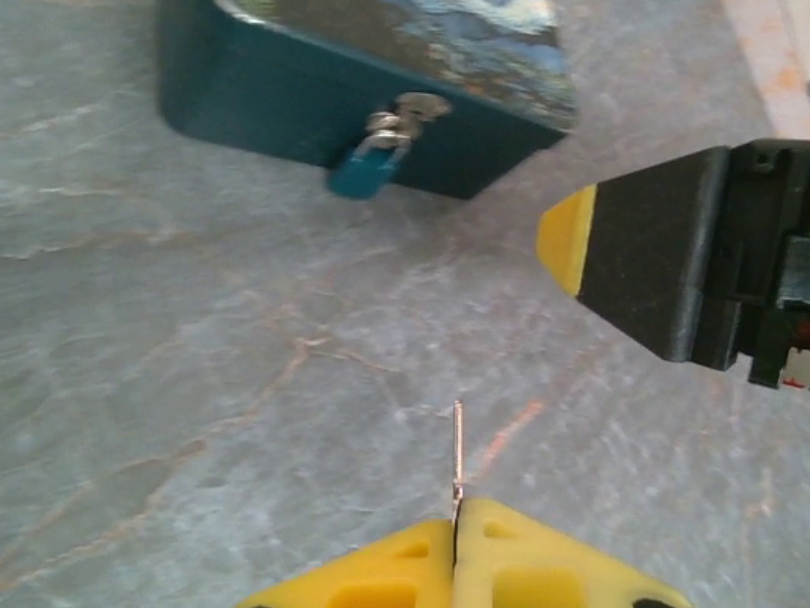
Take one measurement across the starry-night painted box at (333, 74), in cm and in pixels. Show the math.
Real size ≈ 18.0 cm
Edge pixels: (159, 74), (565, 74)
Size in pixels = 565 − 159 = 406 px
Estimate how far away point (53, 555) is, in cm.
17.3
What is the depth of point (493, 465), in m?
0.283
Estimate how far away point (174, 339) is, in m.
0.213
